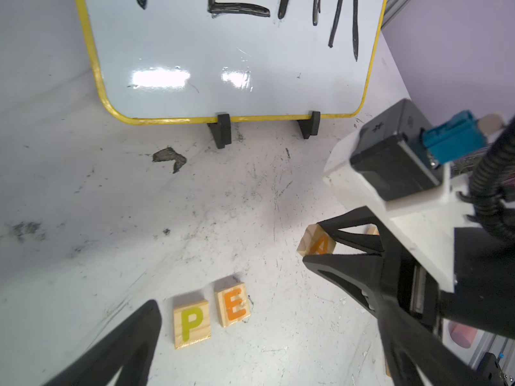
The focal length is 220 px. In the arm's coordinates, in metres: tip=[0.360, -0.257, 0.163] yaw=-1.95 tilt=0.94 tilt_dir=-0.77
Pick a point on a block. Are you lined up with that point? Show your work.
Block: pixel (192, 317)
Where the gripper would land, going straight down: (206, 295)
Gap right in the picture ≈ -0.013 m
Gap up in the picture ≈ -0.015 m
Picture right, in the arm's axes = (cos(yaw), sin(yaw)) = (cos(-1.95), sin(-1.95)) = (-0.370, -0.929)
Picture up, in the arm's axes = (-sin(yaw), cos(yaw)) = (0.929, -0.370)
Move = gap right × picture right + gap up × picture up = -0.013 × (-0.370, -0.929) + (-0.015) × (0.929, -0.370) = (-0.009, 0.018) m
New position = tip + move = (0.360, -0.257) + (-0.009, 0.018) = (0.351, -0.239) m
Length of the move = √((-0.009)² + 0.018²) = 0.02012 m
Lined up (within 0.02 m)? 0.02012 ≥ 0.02, so no
